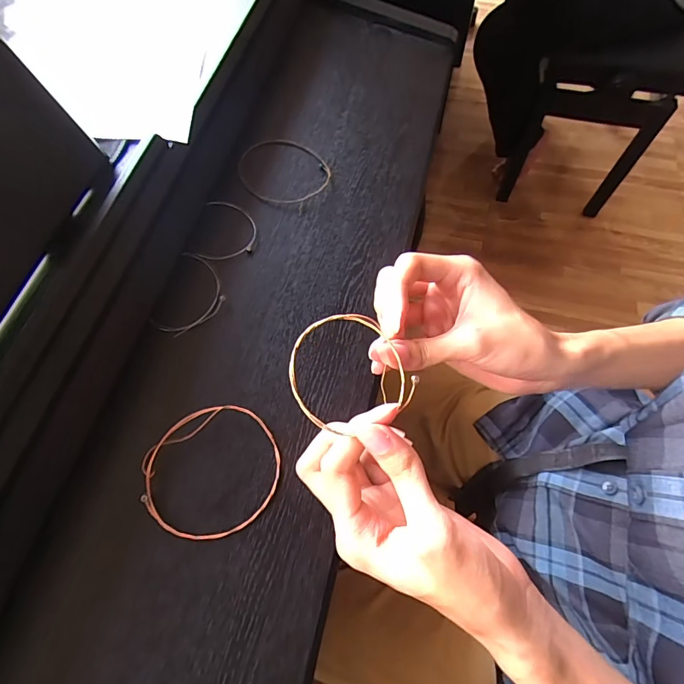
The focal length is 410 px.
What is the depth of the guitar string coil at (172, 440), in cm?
29.3
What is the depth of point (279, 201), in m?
0.40
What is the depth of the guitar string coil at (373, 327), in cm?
21.4
